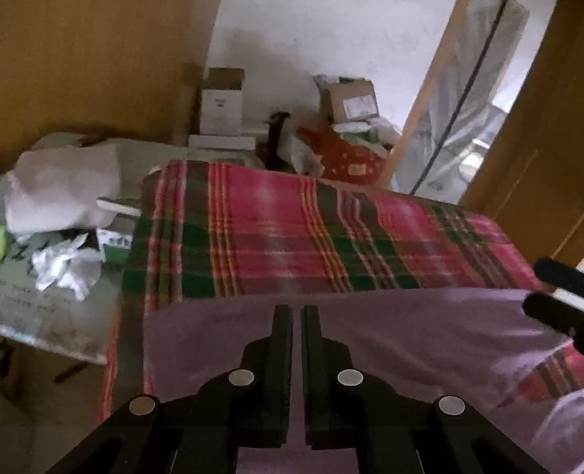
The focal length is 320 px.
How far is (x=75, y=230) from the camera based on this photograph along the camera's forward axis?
478 millimetres

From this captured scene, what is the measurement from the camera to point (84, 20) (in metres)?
0.534

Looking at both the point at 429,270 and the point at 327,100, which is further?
the point at 327,100

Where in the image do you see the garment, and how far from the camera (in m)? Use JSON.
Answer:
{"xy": [406, 340], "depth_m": 0.351}

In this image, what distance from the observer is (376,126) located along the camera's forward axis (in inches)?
48.06

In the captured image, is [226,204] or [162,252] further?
[226,204]

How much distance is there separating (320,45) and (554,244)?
58.30 inches

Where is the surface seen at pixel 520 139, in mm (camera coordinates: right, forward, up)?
(1388, 1539, 590)

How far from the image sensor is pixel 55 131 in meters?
0.711

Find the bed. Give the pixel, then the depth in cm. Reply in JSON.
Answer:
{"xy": [301, 236], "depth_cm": 45.7}

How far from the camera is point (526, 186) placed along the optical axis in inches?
58.15

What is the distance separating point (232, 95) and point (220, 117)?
0.099m

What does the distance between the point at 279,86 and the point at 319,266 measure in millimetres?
1099

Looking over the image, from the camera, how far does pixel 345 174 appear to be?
1274mm

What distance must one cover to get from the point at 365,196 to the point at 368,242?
0.364 ft

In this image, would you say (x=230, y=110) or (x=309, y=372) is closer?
(x=309, y=372)

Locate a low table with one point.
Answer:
[14,309]

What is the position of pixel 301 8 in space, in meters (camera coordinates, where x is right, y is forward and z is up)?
(0.032, 1.055, 0.914)

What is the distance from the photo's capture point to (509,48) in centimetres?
149.7

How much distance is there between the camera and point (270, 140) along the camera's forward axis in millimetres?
1382
